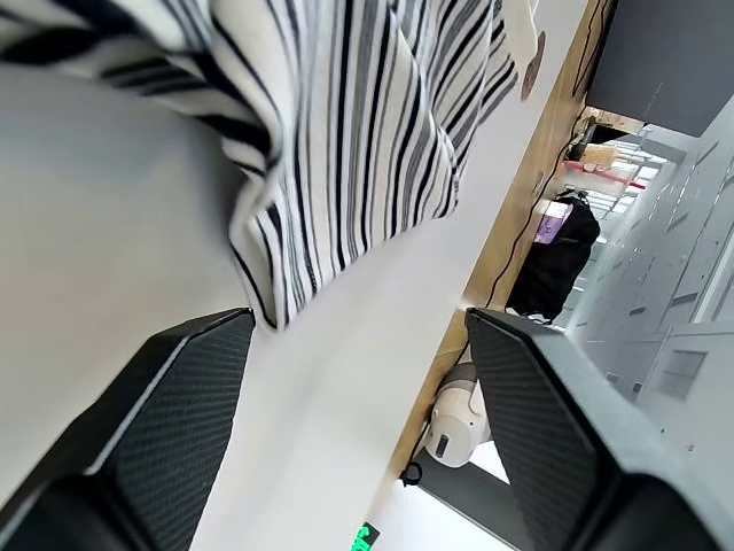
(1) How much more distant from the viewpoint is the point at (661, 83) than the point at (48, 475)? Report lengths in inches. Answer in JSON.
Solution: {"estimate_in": 23.4}
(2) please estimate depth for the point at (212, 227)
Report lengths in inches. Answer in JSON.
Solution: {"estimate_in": 3.4}
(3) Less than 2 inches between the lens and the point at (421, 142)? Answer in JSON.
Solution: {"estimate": false}
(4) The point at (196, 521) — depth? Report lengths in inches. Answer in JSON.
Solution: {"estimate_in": 2.9}
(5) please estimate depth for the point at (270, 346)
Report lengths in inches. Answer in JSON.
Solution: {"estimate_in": 5.0}
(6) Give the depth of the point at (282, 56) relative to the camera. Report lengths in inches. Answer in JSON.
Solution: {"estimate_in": 2.7}
